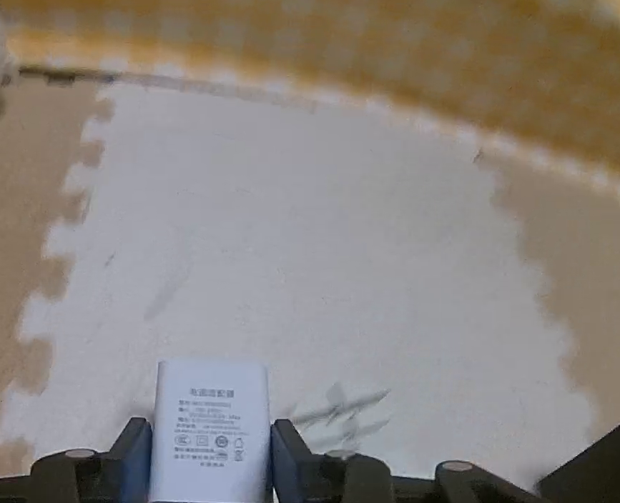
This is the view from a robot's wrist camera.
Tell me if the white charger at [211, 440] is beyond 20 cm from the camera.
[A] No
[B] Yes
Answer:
A
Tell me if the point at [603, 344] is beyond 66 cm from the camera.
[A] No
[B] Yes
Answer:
A
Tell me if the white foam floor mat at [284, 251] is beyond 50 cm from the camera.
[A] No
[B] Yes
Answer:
A
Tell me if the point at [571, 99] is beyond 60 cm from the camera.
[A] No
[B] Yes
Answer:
A
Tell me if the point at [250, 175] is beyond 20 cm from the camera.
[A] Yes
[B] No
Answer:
A
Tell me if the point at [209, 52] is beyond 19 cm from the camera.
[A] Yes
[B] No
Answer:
A
